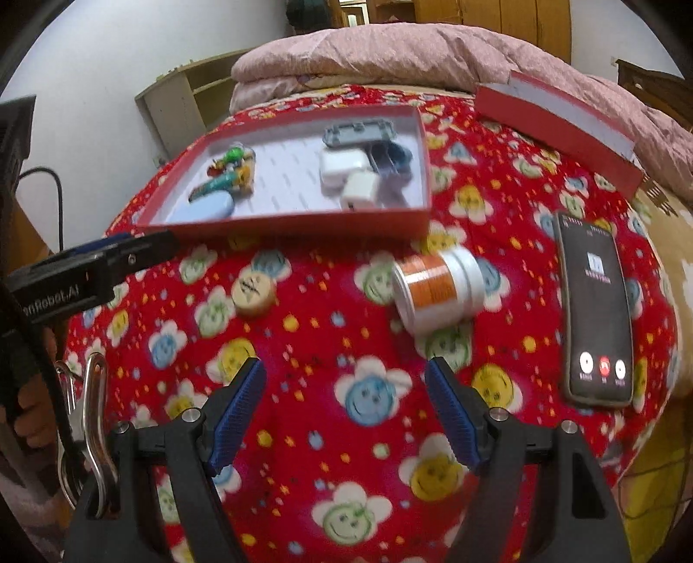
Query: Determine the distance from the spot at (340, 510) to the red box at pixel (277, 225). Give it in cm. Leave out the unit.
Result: 18.6
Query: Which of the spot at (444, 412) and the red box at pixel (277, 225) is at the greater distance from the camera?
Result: red box at pixel (277, 225)
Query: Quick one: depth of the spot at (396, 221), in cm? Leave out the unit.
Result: 16.7
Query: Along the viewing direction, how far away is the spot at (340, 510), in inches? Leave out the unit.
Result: 4.2
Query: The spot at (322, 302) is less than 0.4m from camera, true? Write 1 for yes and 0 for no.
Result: 1
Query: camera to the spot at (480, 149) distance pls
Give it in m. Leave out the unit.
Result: 0.236
